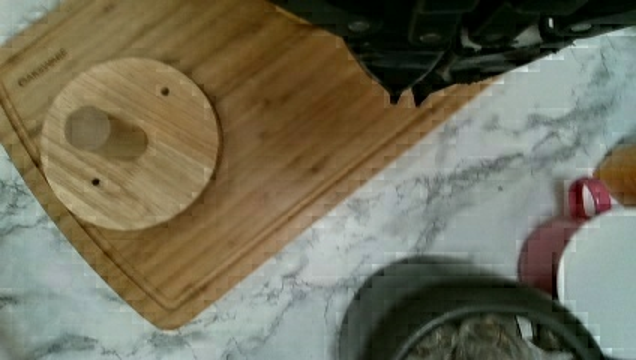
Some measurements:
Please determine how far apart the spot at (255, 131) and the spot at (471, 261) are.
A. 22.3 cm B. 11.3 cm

A.

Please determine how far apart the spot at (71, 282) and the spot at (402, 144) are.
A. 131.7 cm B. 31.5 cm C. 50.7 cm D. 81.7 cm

B.

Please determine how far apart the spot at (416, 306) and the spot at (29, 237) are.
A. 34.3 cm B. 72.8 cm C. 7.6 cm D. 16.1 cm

A.

